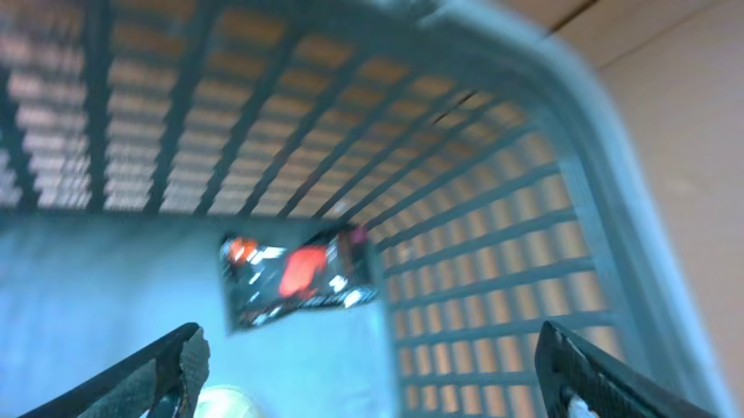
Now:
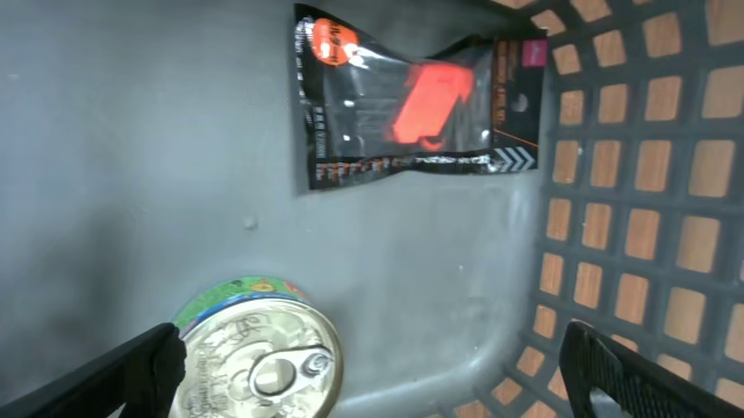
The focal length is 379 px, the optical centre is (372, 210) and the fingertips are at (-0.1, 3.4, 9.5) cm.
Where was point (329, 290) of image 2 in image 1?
[257, 394]
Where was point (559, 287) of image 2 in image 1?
[416, 368]
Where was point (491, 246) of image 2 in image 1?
[364, 352]
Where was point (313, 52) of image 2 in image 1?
[232, 256]
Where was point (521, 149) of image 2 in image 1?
[365, 287]
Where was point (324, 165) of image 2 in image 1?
[243, 313]
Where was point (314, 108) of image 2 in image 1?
[234, 284]
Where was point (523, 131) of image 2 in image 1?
[364, 277]
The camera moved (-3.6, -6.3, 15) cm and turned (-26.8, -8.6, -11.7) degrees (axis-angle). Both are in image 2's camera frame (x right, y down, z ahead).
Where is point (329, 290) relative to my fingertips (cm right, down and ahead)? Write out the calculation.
Same point in image 1: (257, 394)
Lens distortion: small
Corrected for the turn = (257, 394) rotated by (26.8, 8.6, 11.7) degrees = (311, 184)
Parallax in y = 184 - 290 = -106 px
Pixels from centre = 184 - 210 = -26 px
Depth = (focal length * move down - pixels from centre * move ahead) / parallax = (379 * (-6.3) - (-26) * 15) / (-106) = (-2387.7 - (-390)) / (-106) = -1997.7 / (-106) = 18.8 cm
Right of the camera = (x - centre x) * depth / focal length = (329 - 372) * 18.8 / 379 = -2.1 cm
Down from the camera = (y - centre y) * depth / focal length = (290 - 210) * 18.8 / 379 = 4.0 cm
Offset = (right, down, depth) - fingertips = (-2.1, 4.0, 18.8) - (-0.1, 3.4, 9.5) = (-2.0, 0.6, 9.3) cm
Between the fingers? no
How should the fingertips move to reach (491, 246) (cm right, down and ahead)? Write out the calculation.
Same point in image 1: (364, 352)
Lens distortion: small
Corrected for the turn = (364, 352) rotated by (26.8, 8.6, 11.7) degrees = (411, 171)
Parallax in x = 411 - 491 = -80 px
Pixels from centre = 411 - 372 = 39 px
Depth = (focal length * move right - pixels from centre * move ahead) / parallax = (379 * (-3.6) - 39 * 15) / (-80) = (-1364.4 - 585) / (-80) = -1949.4 / (-80) = 24.4 cm
Right of the camera = (x - centre x) * depth / focal length = (491 - 372) * 24.4 / 379 = 7.7 cm
Down from the camera = (y - centre y) * depth / focal length = (246 - 210) * 24.4 / 379 = 2.3 cm
Offset = (right, down, depth) - fingertips = (7.7, 2.3, 24.4) - (-0.1, 3.4, 9.5) = (7.8, -1.1, 14.9) cm
Between the fingers? no
